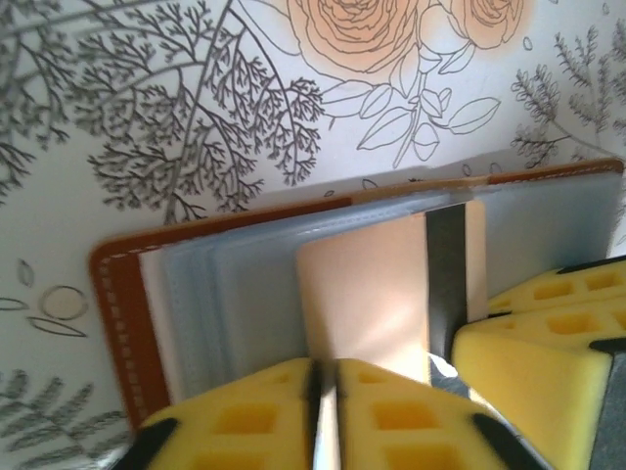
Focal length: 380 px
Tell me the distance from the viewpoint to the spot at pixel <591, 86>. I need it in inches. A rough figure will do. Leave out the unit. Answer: 5
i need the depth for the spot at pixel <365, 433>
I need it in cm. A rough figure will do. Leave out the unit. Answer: 6
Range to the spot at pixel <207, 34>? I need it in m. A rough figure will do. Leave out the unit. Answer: 0.07
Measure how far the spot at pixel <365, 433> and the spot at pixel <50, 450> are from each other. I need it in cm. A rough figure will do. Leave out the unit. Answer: 7
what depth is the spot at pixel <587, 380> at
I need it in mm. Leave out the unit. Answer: 77
